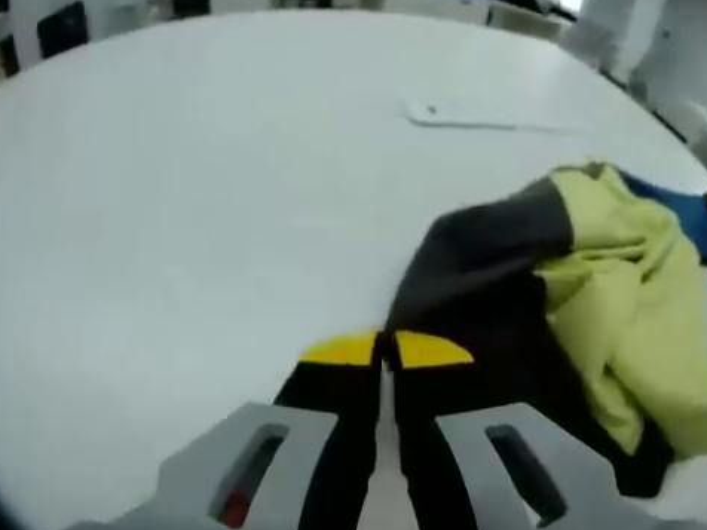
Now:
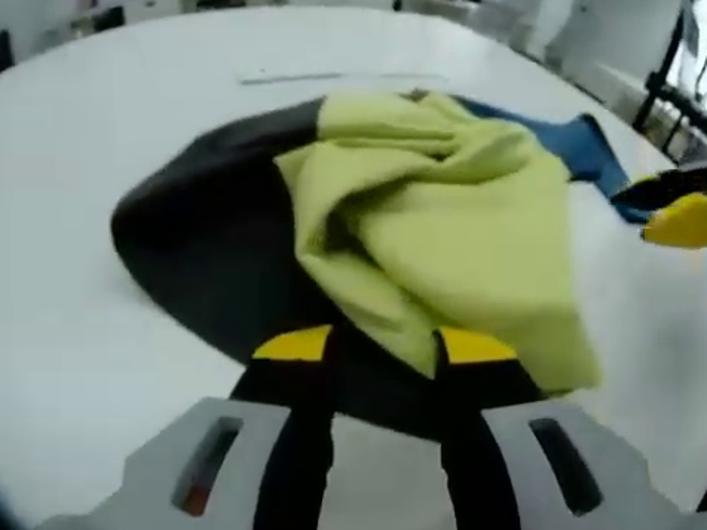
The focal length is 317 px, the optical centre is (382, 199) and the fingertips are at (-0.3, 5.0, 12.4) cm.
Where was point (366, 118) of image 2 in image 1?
[598, 223]
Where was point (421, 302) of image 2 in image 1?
[634, 401]
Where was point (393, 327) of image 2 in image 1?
[621, 423]
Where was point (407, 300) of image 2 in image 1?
[627, 400]
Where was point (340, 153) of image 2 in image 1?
[610, 279]
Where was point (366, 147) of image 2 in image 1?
[604, 260]
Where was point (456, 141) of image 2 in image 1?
[645, 245]
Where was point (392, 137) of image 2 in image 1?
[617, 246]
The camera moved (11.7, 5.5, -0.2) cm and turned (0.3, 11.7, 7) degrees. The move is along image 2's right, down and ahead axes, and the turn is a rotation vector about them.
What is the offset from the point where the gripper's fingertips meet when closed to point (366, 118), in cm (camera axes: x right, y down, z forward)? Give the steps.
Match in image 1: (598, 223)
Lens distortion: too large to triangulate
Depth by eye ≈ 19.6 cm
Right of the camera = (x - centre x) * depth / focal length = (366 - 382) * 19.6 / 317 = -1.0 cm
Down from the camera = (y - centre y) * depth / focal length = (118 - 199) * 19.6 / 317 = -5.0 cm
From the fingertips = (right, down, depth) - fingertips = (-1.0, -5.0, 19.6) - (-0.3, 5.0, 12.4) = (-0.7, -10.0, 7.2) cm
Between the fingers? no
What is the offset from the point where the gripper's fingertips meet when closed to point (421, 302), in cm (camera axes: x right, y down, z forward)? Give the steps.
Match in image 1: (634, 401)
Lens distortion: too large to triangulate
Depth by eye ≈ 13.1 cm
Right of the camera ≈ 1.7 cm
Down from the camera ≈ 4.5 cm
From the fingertips = (right, down, depth) - fingertips = (1.7, 4.5, 13.1) - (-0.3, 5.0, 12.4) = (2.0, -0.5, 0.7) cm
Between the fingers? maybe
